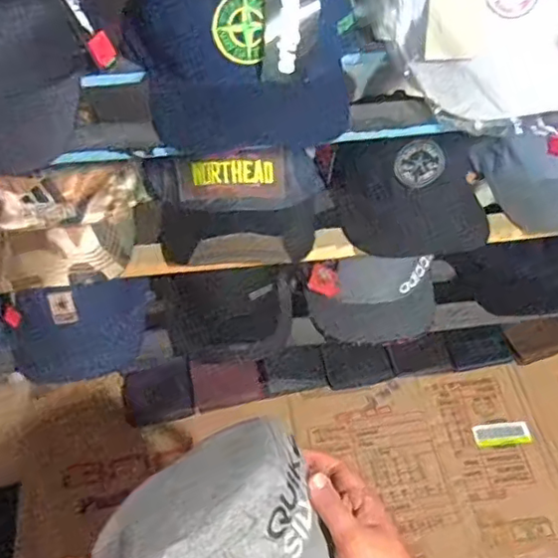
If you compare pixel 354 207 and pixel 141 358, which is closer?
pixel 354 207

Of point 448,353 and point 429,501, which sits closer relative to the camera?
point 429,501

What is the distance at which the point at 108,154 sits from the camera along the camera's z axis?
486mm

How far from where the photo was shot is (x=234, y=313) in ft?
2.71

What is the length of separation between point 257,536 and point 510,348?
0.72m

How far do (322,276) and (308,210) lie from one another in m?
0.16

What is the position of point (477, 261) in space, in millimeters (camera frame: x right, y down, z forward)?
(287, -25, 856)

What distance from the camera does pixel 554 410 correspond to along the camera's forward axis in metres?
0.98

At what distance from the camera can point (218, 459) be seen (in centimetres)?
47.2

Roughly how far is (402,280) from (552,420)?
38.5 cm

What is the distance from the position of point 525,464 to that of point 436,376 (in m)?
0.19

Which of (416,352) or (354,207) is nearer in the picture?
(354,207)

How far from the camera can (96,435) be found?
966mm

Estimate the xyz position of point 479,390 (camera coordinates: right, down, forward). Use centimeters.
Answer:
(34.0, 18.9, 100.1)

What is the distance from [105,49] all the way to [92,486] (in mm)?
672

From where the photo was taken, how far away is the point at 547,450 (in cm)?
94.4

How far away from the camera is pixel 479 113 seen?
484 millimetres

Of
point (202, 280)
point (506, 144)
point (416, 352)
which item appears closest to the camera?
point (506, 144)

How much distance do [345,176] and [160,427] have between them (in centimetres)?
50.6

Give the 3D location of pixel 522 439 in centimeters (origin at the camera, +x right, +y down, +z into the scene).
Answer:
(39.4, 25.9, 95.3)

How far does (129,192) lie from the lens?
67.9 centimetres

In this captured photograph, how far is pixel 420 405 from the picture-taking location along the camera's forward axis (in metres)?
0.98

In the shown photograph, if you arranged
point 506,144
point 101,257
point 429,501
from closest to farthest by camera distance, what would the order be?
point 101,257, point 506,144, point 429,501
